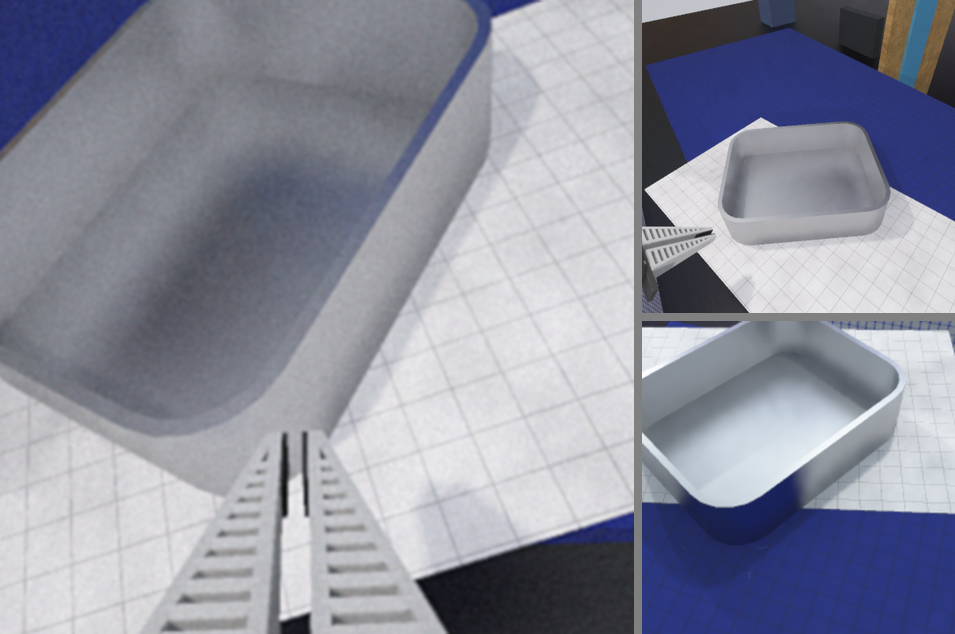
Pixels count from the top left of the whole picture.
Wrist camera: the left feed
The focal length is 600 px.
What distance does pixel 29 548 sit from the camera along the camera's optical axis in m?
0.306

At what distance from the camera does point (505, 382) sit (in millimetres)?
299

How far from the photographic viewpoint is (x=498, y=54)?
1.446ft

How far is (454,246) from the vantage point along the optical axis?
1.162ft

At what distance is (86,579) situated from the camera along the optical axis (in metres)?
0.289

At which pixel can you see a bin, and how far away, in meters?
(219,214), 0.411 meters

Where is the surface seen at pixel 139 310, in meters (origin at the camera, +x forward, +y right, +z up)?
(0.379, -0.112, 0.003)

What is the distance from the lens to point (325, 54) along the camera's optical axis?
0.439m

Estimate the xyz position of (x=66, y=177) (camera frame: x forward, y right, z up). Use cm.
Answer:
(41.3, -17.0, 9.3)

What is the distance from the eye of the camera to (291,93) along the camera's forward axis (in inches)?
18.40

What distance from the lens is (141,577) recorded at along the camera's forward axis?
0.283m
